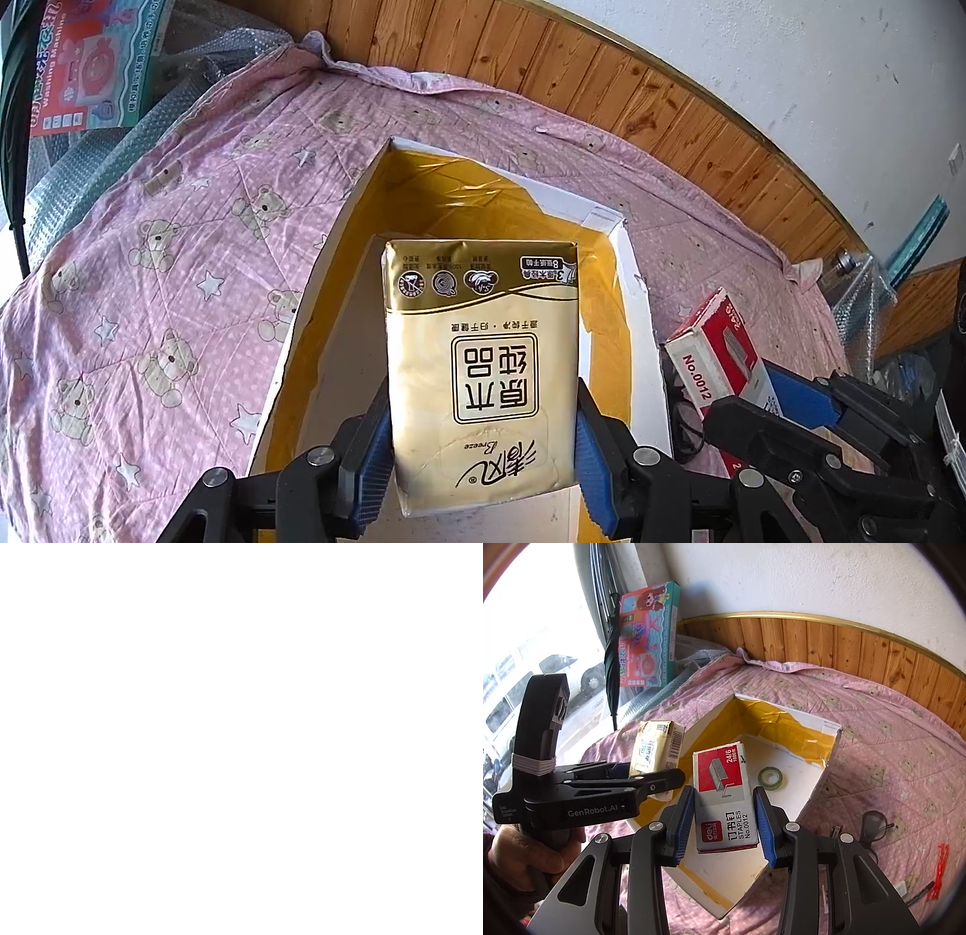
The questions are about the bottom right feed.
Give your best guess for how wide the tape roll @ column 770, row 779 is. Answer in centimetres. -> 4.8
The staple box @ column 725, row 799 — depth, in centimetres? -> 11.1
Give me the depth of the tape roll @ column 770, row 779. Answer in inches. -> 13.6
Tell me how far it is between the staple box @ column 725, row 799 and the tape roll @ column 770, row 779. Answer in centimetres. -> 25.5
